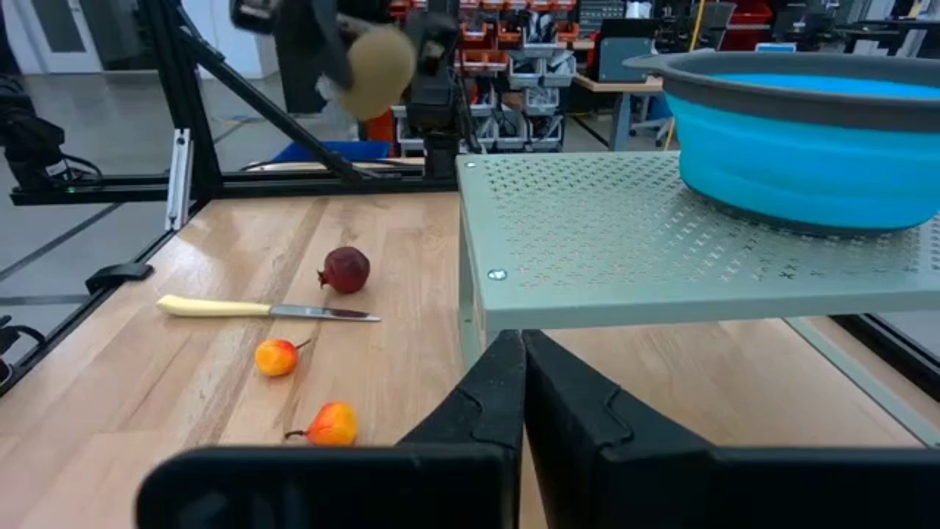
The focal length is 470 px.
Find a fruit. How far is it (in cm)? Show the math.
Position in the image: (344, 274)
Endpoints: (325, 262), (367, 276)
Size in pixels = √((367 - 325)² + (276 - 262)²) = 44 px
Real size ≈ 4.4 cm
Distance = focal length · real size / size in pixels = 470 · 4.4 / 44 = 47.0 cm
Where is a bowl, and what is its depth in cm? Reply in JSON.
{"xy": [808, 127], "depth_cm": 22.2}
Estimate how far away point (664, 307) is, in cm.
21.4
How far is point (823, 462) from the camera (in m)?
0.03
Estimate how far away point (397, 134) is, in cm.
243.4
